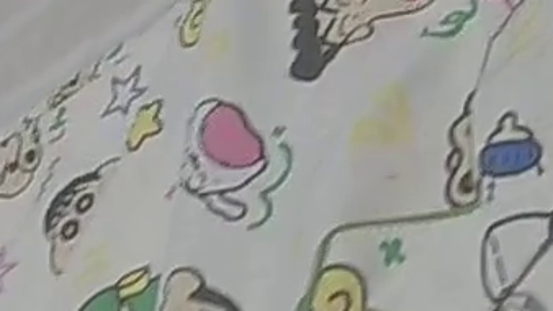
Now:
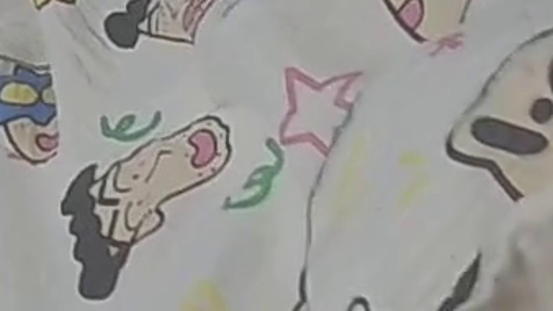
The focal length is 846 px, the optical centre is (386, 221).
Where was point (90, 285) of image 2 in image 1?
[301, 69]
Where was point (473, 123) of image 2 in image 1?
out of view
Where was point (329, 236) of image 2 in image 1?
[498, 69]
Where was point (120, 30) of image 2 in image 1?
out of view
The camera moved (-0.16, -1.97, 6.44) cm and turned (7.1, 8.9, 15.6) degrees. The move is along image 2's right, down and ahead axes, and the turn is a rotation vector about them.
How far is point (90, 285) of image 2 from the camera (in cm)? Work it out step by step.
Match in image 1: (301, 69)
Lens distortion: too large to triangulate
Depth by eye ≈ 23.6 cm
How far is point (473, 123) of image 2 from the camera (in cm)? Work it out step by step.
Match in image 1: out of view, so can't triangulate
Depth by eye ≈ 15.8 cm
